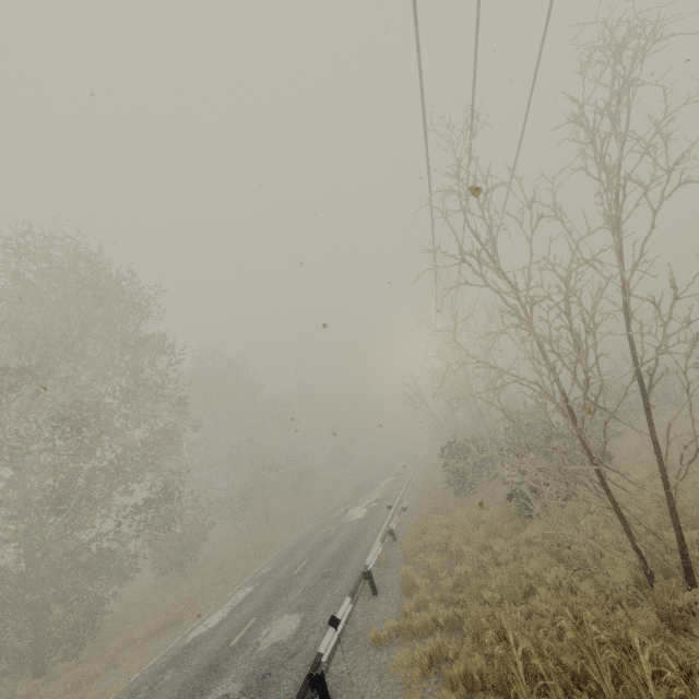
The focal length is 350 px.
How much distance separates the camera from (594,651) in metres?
5.73

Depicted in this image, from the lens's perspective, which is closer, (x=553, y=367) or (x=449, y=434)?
(x=553, y=367)

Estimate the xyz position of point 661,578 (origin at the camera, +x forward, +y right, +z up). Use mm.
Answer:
(7543, 6730, -4938)

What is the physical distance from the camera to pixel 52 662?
15320mm

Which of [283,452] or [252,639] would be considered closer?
[252,639]

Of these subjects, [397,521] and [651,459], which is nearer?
[651,459]

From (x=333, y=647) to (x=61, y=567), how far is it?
13.7 meters

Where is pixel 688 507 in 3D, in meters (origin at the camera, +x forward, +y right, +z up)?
(10.12, 9.82, -4.57)

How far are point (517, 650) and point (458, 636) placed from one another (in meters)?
2.79

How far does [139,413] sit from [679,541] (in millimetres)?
20960

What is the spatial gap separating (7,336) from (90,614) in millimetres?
13170

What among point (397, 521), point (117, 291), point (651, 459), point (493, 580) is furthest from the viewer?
point (397, 521)

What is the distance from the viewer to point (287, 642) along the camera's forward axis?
9.95 metres

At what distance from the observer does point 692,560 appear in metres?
7.45

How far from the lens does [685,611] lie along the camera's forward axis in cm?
652

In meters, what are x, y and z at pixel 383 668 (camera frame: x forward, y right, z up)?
(7.83, 0.77, -7.16)

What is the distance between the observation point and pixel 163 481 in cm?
1989

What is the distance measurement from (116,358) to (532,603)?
18531mm

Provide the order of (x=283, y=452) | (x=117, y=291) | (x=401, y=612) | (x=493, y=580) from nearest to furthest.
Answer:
1. (x=493, y=580)
2. (x=401, y=612)
3. (x=117, y=291)
4. (x=283, y=452)

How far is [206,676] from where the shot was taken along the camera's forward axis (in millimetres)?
9555

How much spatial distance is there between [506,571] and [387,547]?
7246mm

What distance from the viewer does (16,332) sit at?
14828mm
